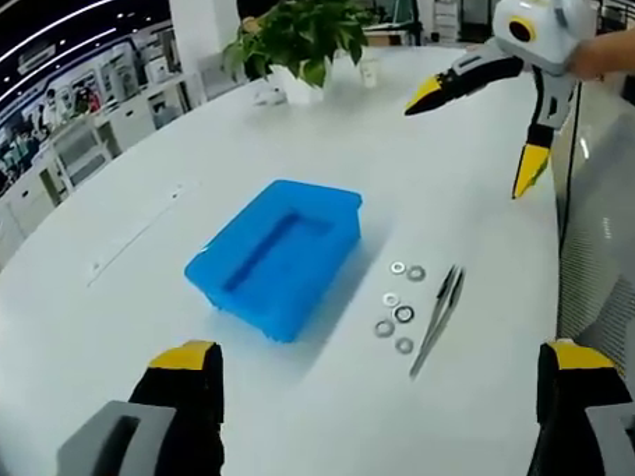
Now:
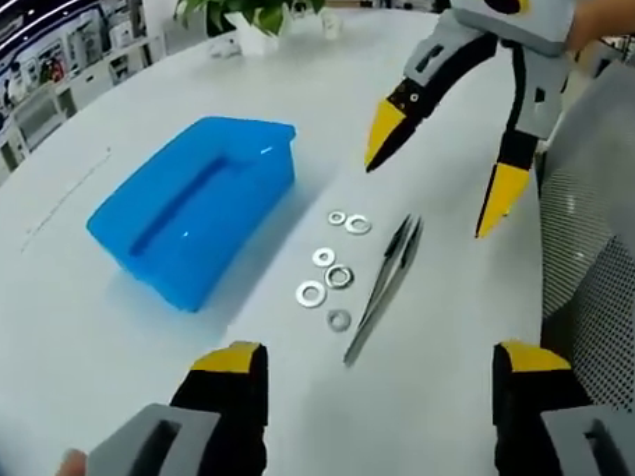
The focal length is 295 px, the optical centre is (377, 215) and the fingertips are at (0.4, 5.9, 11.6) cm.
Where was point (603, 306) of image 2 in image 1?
[605, 332]
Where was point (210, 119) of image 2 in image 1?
[283, 182]
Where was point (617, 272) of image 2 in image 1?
[616, 305]
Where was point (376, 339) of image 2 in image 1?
[432, 358]
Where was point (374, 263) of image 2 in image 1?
[429, 303]
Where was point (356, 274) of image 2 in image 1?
[416, 311]
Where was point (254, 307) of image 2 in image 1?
[339, 338]
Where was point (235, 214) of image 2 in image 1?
[320, 268]
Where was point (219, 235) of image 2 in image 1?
[310, 284]
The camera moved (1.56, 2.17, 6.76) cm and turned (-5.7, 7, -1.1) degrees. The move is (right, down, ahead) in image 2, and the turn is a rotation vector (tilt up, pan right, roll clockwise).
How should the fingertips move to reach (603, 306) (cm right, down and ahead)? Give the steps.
Match in image 1: (605, 332)
Lens distortion: too large to triangulate
Depth ≈ 16.3 cm
Right of the camera ≈ 16.8 cm
Down from the camera ≈ 6.8 cm
Offset = (right, down, depth) - fingertips = (16.8, 6.8, 16.3) - (0.4, 5.9, 11.6) = (16.4, 0.9, 4.7) cm
Between the fingers? no
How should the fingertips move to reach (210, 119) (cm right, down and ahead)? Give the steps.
Match in image 1: (283, 182)
Lens distortion: too large to triangulate
Depth ≈ 25.2 cm
Right of the camera ≈ -16.9 cm
Down from the camera ≈ -9.7 cm
Offset = (right, down, depth) - fingertips = (-16.9, -9.7, 25.2) - (0.4, 5.9, 11.6) = (-17.3, -15.6, 13.6) cm
Between the fingers? no
